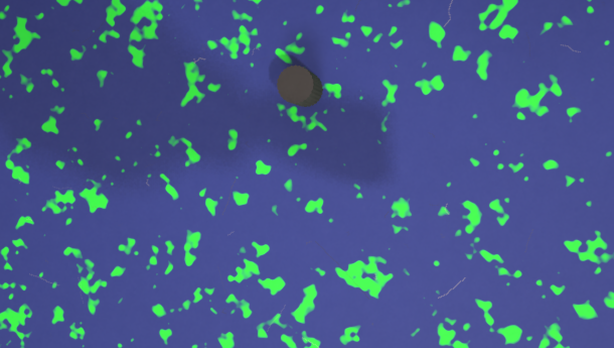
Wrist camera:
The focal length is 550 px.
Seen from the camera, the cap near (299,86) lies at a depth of 8.7 inches.
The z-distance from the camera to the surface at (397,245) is 9.3 inches.
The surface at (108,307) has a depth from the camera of 10.6 inches.
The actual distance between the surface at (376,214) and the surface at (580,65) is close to 4.0 inches.
